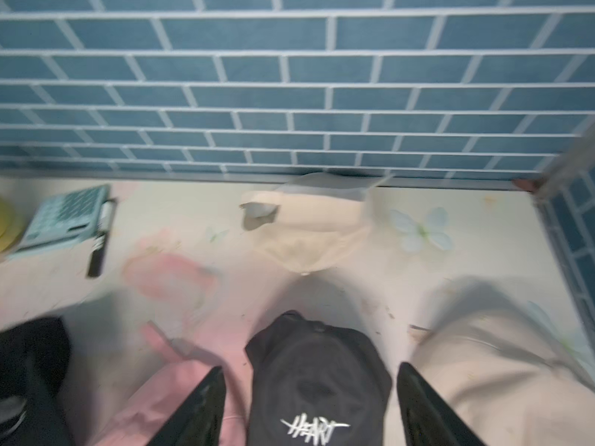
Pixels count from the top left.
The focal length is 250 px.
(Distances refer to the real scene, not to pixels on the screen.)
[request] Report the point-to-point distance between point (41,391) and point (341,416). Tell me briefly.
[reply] 14.1 inches
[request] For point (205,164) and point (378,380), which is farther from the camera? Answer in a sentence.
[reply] Point (205,164) is further away.
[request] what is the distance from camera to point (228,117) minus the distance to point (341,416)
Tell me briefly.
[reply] About 6.4 inches further away.
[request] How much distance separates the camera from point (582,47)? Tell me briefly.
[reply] Estimated at 11.7 inches.
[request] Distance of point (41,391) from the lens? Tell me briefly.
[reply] Around 11.9 inches.
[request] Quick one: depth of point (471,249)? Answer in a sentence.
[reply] The depth is 16.9 inches.
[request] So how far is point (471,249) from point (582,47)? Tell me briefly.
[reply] Straight line: 10.9 inches.
